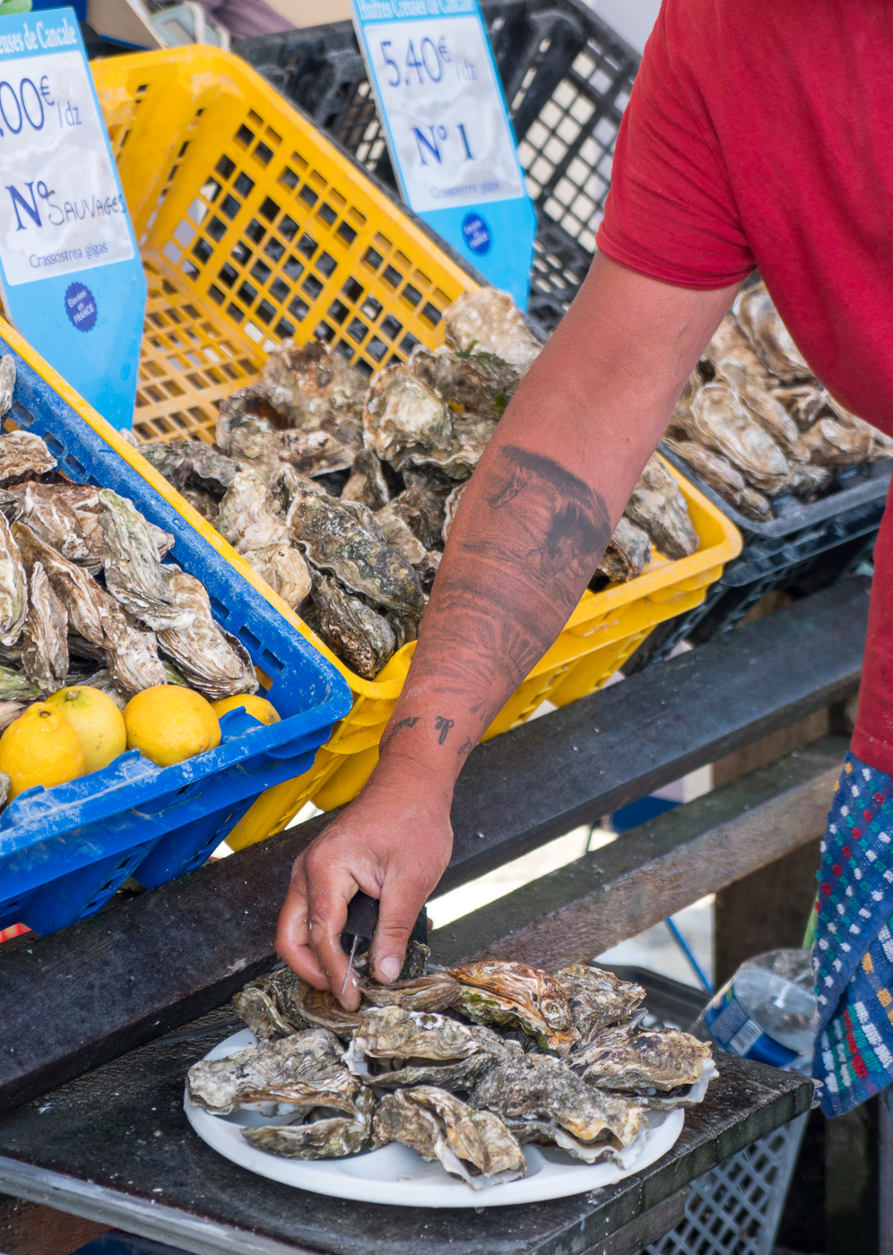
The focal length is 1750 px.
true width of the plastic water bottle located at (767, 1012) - 9.7 cm
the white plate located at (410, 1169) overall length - 25.4 cm
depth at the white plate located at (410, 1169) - 97.0 cm
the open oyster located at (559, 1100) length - 9.8 cm
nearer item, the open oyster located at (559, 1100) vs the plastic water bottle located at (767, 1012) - the open oyster
